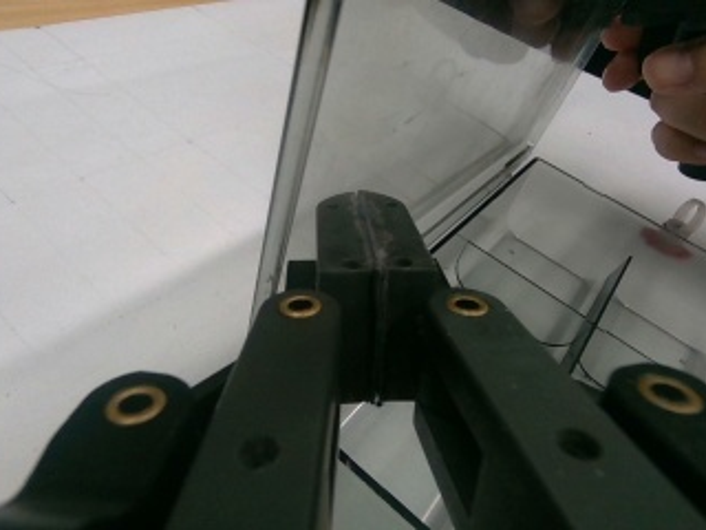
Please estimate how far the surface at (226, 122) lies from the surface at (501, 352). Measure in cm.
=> ~24.9 centimeters
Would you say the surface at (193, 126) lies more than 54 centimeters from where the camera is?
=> nope
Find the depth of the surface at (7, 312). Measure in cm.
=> ~16.0 centimeters
